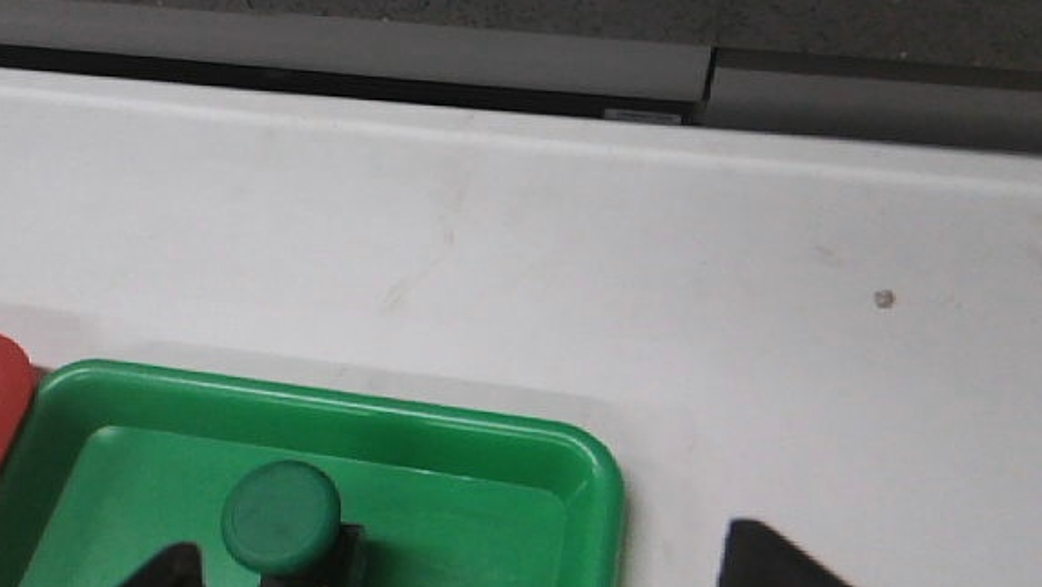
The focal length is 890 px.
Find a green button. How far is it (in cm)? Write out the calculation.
Location: (283, 513)
Endpoints: (223, 518), (339, 518)
Size in pixels = 339 − 223 = 116 px
Real size ≈ 3.7 cm
Distance = focal length × real size / size in pixels = 890 × 3.7 / 116 = 28.4 cm
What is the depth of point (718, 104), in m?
0.45
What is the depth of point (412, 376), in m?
0.40
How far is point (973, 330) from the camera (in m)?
0.39
